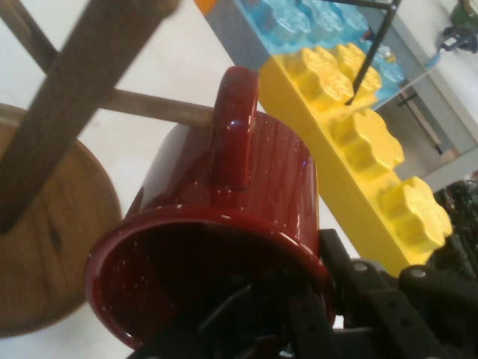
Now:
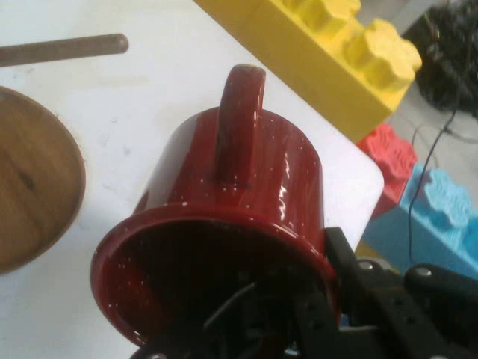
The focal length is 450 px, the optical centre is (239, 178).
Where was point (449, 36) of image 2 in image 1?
[463, 211]
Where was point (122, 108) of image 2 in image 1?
hidden
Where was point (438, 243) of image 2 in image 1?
out of view
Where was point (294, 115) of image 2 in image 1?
hidden
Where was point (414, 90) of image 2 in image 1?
hidden
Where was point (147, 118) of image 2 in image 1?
hidden
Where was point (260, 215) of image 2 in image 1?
moved
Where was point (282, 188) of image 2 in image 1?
moved
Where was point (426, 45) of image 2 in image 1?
hidden
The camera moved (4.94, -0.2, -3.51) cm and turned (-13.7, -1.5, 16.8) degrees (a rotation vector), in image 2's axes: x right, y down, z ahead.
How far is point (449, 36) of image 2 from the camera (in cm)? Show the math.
Match in image 1: (463, 211)
Lens distortion: small
Without the rotation = (463, 211) rotated by (13.7, 1.5, -16.8) degrees = (468, 32)
Shift in x = 468 - 449 = 19 px
Pixels from centre = 468 - 239 = 229 px
Depth = (focal length × move right - pixels from centre × move ahead) / shift = (450 × 4.94 - 229 × (-3.51)) / 19 = (2223 - (-803.79)) / 19 = 3026.79 / 19 = 159.3 cm
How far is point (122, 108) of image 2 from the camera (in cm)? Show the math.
Match in image 1: hidden, so can't triangulate
Depth ≈ 39.7 cm
